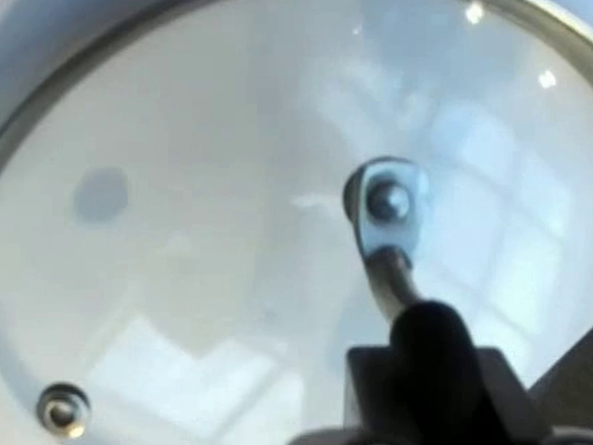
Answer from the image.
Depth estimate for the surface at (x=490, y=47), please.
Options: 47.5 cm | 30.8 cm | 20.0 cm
20.0 cm

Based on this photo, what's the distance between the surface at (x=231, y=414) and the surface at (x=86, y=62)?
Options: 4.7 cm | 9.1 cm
9.1 cm

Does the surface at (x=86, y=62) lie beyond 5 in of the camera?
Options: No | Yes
Yes

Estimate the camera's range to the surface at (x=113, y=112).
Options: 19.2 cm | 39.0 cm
19.2 cm

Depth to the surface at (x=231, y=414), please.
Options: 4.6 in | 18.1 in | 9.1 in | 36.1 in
9.1 in

